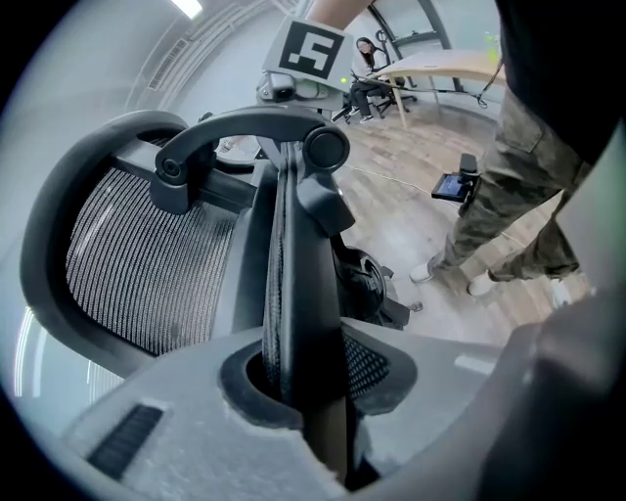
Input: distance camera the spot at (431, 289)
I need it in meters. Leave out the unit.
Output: 0.735
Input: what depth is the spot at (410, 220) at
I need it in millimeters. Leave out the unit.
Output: 975
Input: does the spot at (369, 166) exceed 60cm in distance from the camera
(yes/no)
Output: Yes.
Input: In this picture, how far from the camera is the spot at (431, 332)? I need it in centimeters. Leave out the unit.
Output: 63.6
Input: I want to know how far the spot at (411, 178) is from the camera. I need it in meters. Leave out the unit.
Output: 1.079
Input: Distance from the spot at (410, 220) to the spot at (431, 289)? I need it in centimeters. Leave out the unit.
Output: 51.2
